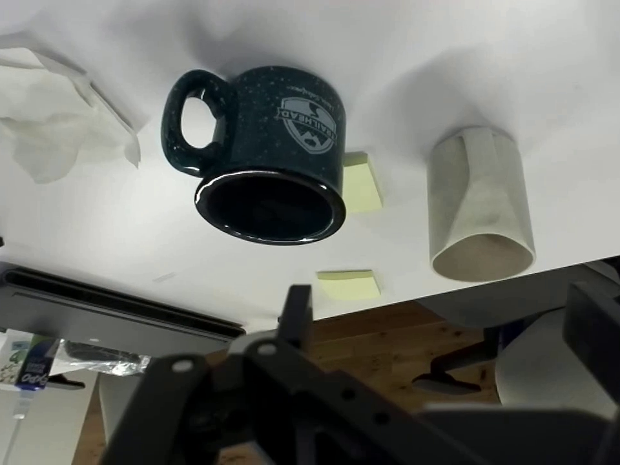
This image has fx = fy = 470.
**Question:** Where along the depth axis is the dark mug at column 275, row 122, counting from the camera (mm)? No need to be exact. Say it as you would aloud.
**Answer:** Three hundred four millimetres.

**Question:** Who's farther from the camera here, the surface at column 181, row 79 or the surface at column 319, row 281?
**Answer:** The surface at column 319, row 281.

**Question:** Calculate the distance from the surface at column 569, row 188 to the dark mug at column 275, row 122. Measure in mm. No need to be exact. Say it as you would aloud.
**Answer:** Three hundred one millimetres.

**Question:** Which is nearer to the camera, would you say: the surface at column 588, row 190 or the surface at column 285, row 269?
**Answer:** The surface at column 588, row 190.

**Question:** which of the surface at column 141, row 46 and the surface at column 569, row 188 does the camera see from farther away
**Answer:** The surface at column 569, row 188.

**Question:** In this picture, how far from the camera is the surface at column 239, row 435 (mm)? No need to be exact. Say it as you would aloud.
**Answer:** One hundred sixteen millimetres.

**Question:** I'd like to know the distance between the surface at column 319, row 281 and the surface at column 285, row 269. Measure in mm. No need to be exact. Say it as you would aloud.
**Answer:** Fifty-two millimetres.

**Question:** Measure the surface at column 181, row 79 to the surface at column 588, row 190, straight line. Measure in mm. No need to be exact. Say it as you would aloud.
**Answer:** Three hundred seventy-five millimetres.

